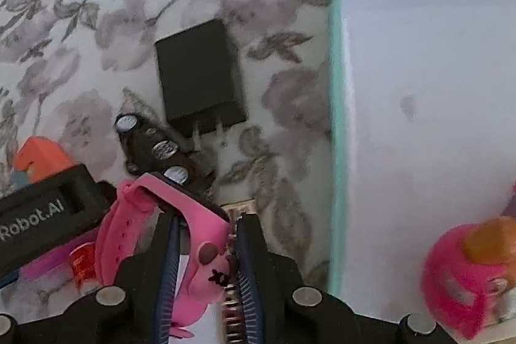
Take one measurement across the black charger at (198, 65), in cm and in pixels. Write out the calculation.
Physical size ≈ 5.8 cm
Opposite edges: (192, 27), (209, 132)
Size in pixels = √((209 - 192)² + (132 - 27)²) = 106 px
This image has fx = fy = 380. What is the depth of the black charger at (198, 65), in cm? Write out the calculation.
Depth = focal length · physical size / size in pixels = 380 · 5.8 / 106 = 20.8 cm
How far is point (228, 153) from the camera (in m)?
0.20
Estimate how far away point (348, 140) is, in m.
0.17
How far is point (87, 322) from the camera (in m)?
0.07
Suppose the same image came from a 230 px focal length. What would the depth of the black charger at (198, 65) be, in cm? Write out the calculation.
Depth = focal length · physical size / size in pixels = 230 · 5.8 / 106 = 12.6 cm
